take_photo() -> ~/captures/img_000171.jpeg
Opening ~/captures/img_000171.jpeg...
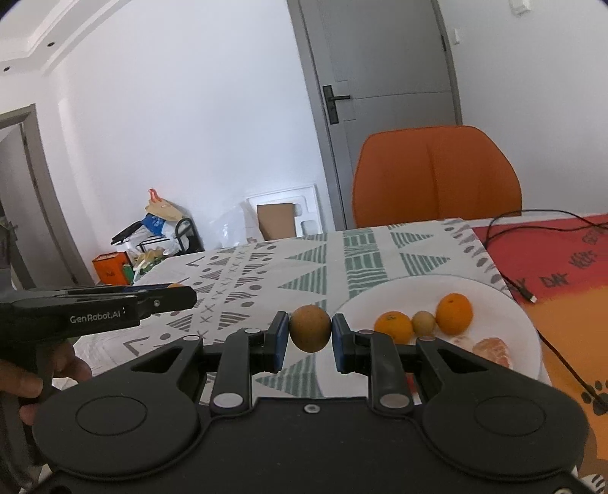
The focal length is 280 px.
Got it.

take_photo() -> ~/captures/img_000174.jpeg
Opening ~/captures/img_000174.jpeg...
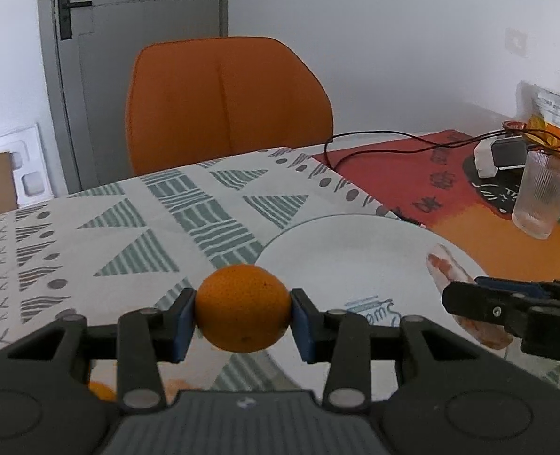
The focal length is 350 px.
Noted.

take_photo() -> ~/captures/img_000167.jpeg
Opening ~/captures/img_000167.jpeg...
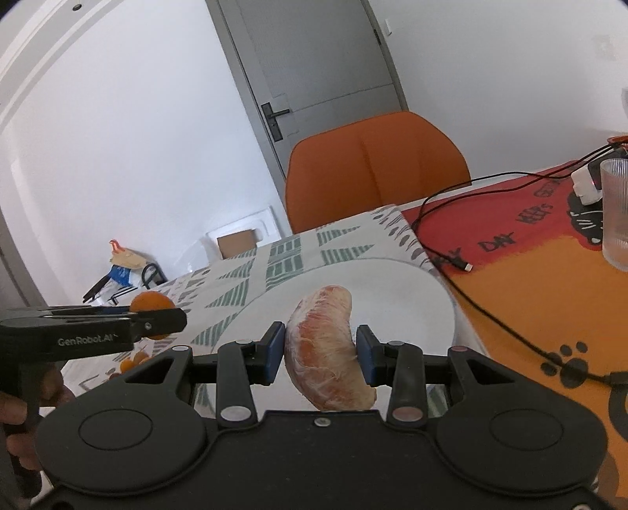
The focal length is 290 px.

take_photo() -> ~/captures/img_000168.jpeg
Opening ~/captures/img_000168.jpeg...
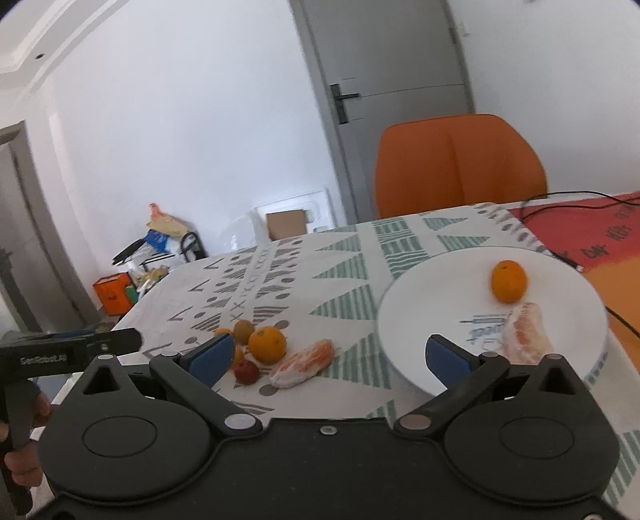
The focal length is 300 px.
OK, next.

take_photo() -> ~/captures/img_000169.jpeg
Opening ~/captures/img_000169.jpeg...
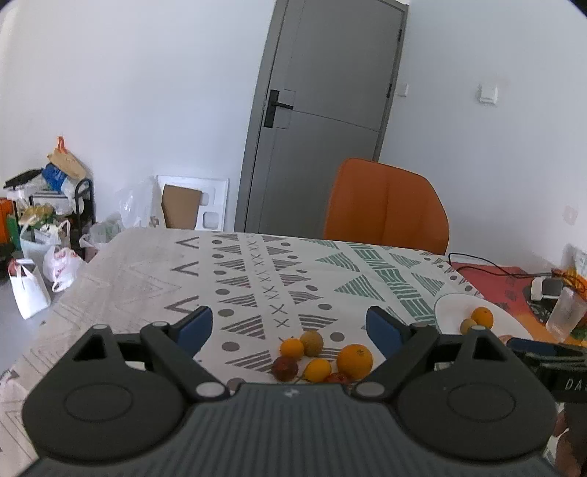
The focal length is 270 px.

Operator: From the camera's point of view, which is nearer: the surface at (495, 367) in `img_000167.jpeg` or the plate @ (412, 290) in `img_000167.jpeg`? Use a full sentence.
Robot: Looking at the surface at (495, 367) in `img_000167.jpeg` and the plate @ (412, 290) in `img_000167.jpeg`, what sits nearer the lens is the surface at (495, 367) in `img_000167.jpeg`.
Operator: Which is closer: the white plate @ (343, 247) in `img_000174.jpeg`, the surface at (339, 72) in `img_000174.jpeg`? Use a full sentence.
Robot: Of the white plate @ (343, 247) in `img_000174.jpeg` and the surface at (339, 72) in `img_000174.jpeg`, nearest the camera position is the white plate @ (343, 247) in `img_000174.jpeg`.
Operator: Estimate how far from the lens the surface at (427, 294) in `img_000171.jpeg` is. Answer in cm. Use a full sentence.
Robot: The camera sees the surface at (427, 294) in `img_000171.jpeg` at a depth of 29.4 centimetres.
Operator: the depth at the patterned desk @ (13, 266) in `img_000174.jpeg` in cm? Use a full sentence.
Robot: Relative to the camera, the patterned desk @ (13, 266) in `img_000174.jpeg` sits at a depth of 27.7 centimetres.
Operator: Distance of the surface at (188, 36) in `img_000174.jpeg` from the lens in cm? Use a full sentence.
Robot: The surface at (188, 36) in `img_000174.jpeg` sits 143.2 centimetres from the camera.
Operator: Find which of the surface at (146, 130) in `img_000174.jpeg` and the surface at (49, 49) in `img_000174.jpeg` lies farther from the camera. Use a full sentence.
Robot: Between the surface at (146, 130) in `img_000174.jpeg` and the surface at (49, 49) in `img_000174.jpeg`, the greater distance from the camera belongs to the surface at (49, 49) in `img_000174.jpeg`.
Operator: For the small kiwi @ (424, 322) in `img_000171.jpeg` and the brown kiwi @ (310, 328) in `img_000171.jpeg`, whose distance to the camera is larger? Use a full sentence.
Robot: Of the small kiwi @ (424, 322) in `img_000171.jpeg` and the brown kiwi @ (310, 328) in `img_000171.jpeg`, the one farther from the camera is the small kiwi.
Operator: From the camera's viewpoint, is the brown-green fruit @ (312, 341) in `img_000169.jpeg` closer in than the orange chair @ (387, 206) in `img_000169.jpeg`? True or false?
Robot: True
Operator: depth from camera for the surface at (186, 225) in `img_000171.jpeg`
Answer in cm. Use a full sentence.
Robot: In camera coordinates, the surface at (186, 225) in `img_000171.jpeg` has a depth of 187.0 centimetres.
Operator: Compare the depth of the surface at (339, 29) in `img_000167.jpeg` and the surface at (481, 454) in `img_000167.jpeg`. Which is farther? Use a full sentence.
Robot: Comparing how far the surface at (339, 29) in `img_000167.jpeg` and the surface at (481, 454) in `img_000167.jpeg` are from the camera, the farther is the surface at (339, 29) in `img_000167.jpeg`.
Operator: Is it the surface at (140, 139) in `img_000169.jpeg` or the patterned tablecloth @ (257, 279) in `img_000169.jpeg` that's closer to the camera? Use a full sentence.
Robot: Between the surface at (140, 139) in `img_000169.jpeg` and the patterned tablecloth @ (257, 279) in `img_000169.jpeg`, the one closer to the camera is the patterned tablecloth @ (257, 279) in `img_000169.jpeg`.
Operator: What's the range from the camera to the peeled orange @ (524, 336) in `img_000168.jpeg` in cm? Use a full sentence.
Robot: The camera sees the peeled orange @ (524, 336) in `img_000168.jpeg` at a depth of 19.6 centimetres.
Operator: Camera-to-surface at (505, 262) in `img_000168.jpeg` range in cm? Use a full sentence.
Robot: The camera sees the surface at (505, 262) in `img_000168.jpeg` at a depth of 26.0 centimetres.
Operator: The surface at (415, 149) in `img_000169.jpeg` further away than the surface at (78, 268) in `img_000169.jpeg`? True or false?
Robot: True
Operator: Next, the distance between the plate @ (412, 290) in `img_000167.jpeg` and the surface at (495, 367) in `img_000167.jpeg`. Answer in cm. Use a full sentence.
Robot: The actual distance between the plate @ (412, 290) in `img_000167.jpeg` and the surface at (495, 367) in `img_000167.jpeg` is close to 17.1 centimetres.
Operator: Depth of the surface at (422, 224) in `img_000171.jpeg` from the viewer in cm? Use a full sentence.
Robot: In camera coordinates, the surface at (422, 224) in `img_000171.jpeg` has a depth of 50.8 centimetres.
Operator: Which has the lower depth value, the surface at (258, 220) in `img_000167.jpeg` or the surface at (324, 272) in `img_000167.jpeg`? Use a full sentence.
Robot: Checking the surface at (258, 220) in `img_000167.jpeg` against the surface at (324, 272) in `img_000167.jpeg`, the one with less depth is the surface at (324, 272) in `img_000167.jpeg`.
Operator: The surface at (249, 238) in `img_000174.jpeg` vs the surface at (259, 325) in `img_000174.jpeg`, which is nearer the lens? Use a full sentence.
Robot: Depth-wise, of the surface at (249, 238) in `img_000174.jpeg` and the surface at (259, 325) in `img_000174.jpeg`, the nearer is the surface at (259, 325) in `img_000174.jpeg`.
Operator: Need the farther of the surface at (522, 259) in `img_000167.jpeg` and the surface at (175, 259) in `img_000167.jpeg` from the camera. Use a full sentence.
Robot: Out of the surface at (522, 259) in `img_000167.jpeg` and the surface at (175, 259) in `img_000167.jpeg`, the one further from the camera is the surface at (175, 259) in `img_000167.jpeg`.
